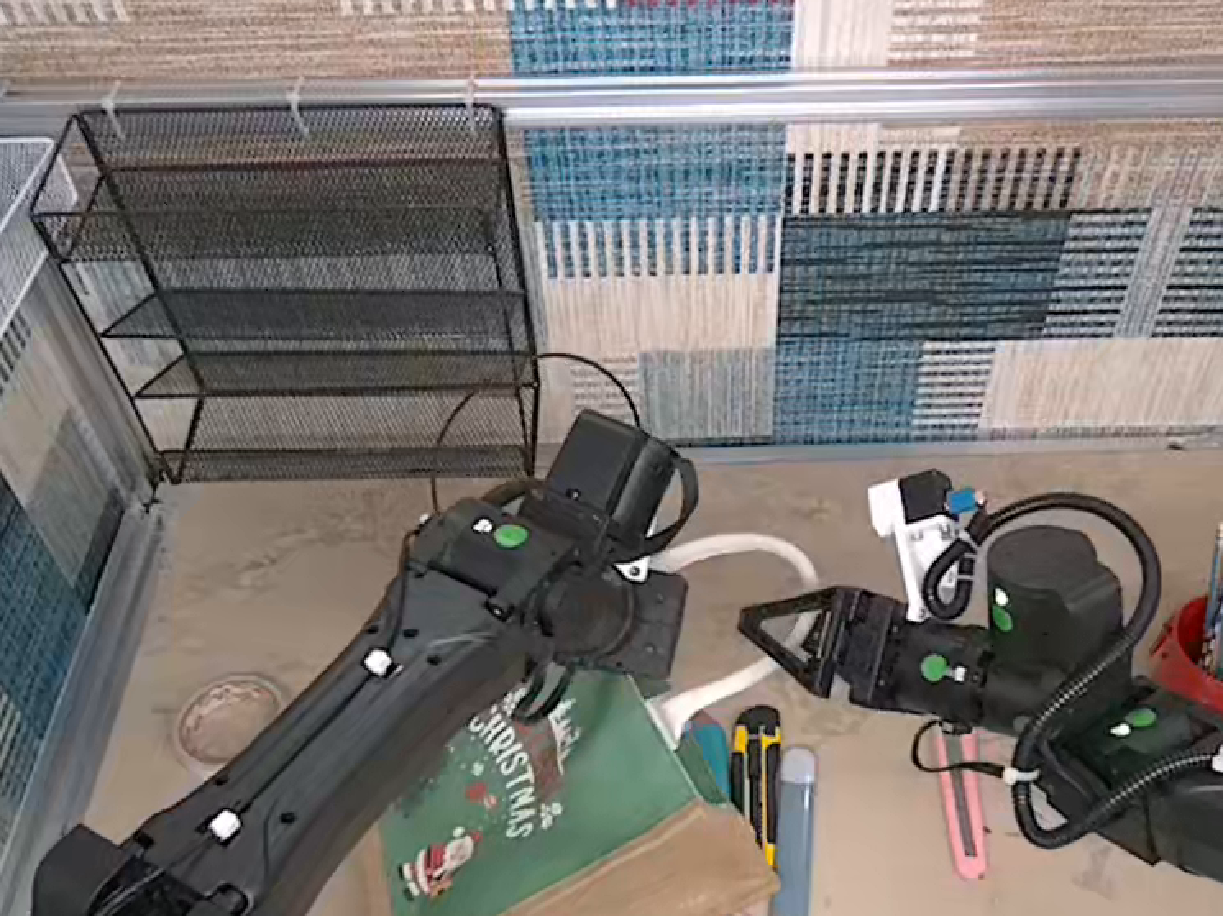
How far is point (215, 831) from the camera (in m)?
0.472
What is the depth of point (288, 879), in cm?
47.5
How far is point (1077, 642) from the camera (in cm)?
63.9
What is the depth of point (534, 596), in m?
0.572
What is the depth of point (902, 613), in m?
0.728
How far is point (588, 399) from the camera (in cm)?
122.5
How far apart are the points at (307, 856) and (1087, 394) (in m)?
0.971
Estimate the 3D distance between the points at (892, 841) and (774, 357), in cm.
47.9
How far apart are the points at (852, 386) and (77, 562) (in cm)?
75.3
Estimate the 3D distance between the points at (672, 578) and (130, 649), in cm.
61.0
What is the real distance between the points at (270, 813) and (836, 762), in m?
0.604
